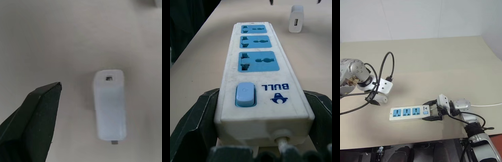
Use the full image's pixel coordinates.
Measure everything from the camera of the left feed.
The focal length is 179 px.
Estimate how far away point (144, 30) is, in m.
0.136
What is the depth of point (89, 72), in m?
0.150
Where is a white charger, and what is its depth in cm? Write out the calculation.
Pixel: (110, 106)
Opposite edges: (108, 69), (111, 140)
Size in the image = sqrt((111 - 108)**2 + (140 - 69)**2) = 71 px
True size ~ 5.6 cm
Depth = focal length * true size / size in the image = 179 * 5.6 / 71 = 14.1 cm
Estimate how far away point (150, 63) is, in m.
0.144
